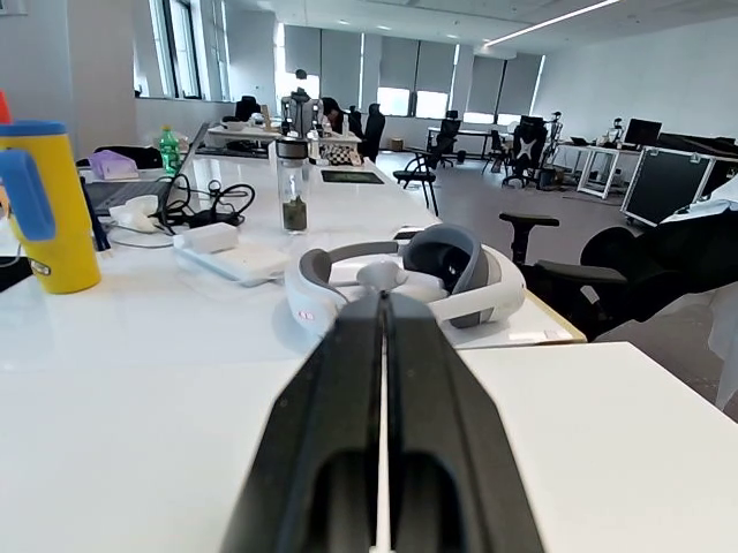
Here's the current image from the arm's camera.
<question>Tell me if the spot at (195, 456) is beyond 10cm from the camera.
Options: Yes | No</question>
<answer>Yes</answer>
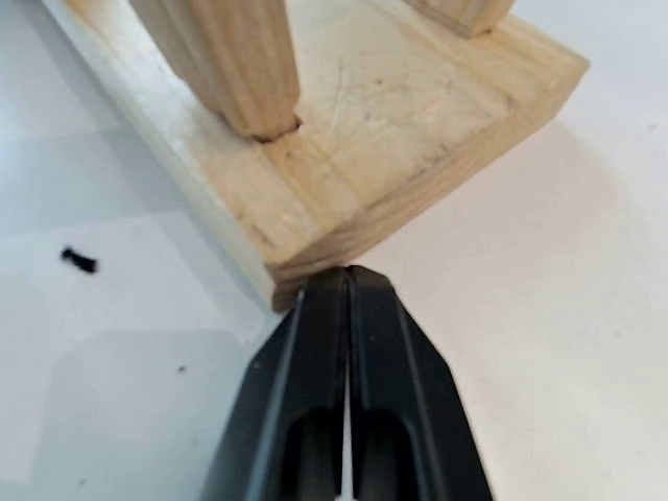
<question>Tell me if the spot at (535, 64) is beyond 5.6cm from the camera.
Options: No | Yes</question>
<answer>Yes</answer>
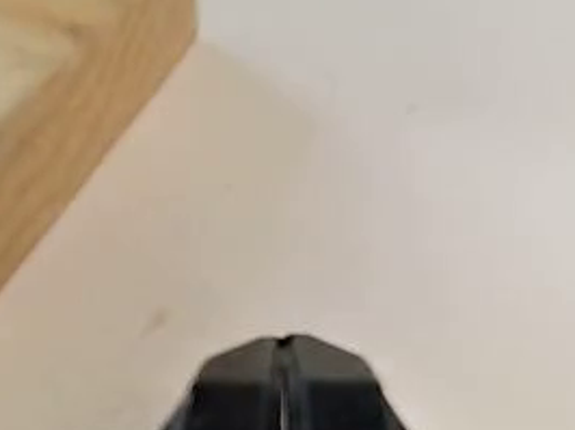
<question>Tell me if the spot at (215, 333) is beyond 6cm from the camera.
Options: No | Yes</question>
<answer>Yes</answer>
